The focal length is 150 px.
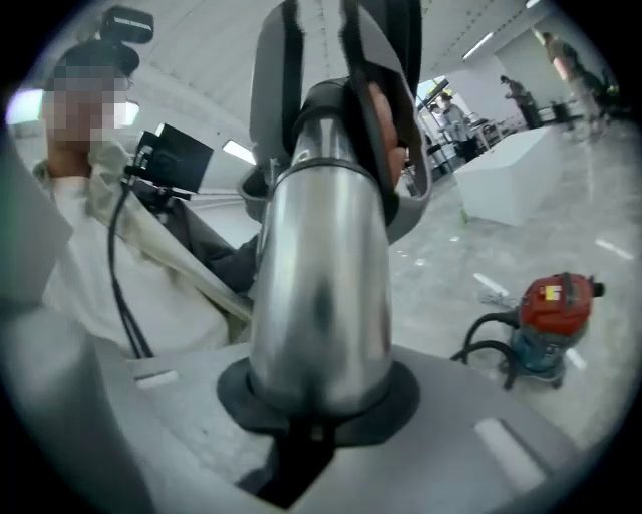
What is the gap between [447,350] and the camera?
65.8 centimetres

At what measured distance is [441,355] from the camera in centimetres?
66.0

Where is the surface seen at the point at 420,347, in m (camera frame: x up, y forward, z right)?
(-0.590, 0.796, 0.640)

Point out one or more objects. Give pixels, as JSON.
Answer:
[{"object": "red vacuum", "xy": [547, 312]}, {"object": "silver wand", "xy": [321, 292]}]

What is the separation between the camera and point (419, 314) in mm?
1006

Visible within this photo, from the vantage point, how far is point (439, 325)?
32.41 inches

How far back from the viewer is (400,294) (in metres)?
1.309

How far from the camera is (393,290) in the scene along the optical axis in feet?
4.657

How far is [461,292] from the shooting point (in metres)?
0.877

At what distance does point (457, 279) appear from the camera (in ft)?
3.224
